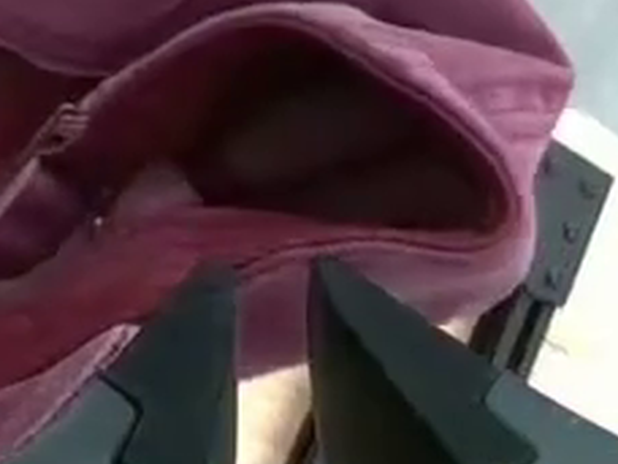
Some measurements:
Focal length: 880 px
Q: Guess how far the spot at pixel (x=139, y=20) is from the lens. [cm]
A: 15.4 centimetres
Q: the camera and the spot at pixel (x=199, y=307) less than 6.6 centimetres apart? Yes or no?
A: no
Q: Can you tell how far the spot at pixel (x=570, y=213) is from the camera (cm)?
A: 38.0 centimetres
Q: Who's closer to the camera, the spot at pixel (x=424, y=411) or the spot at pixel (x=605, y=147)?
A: the spot at pixel (x=424, y=411)
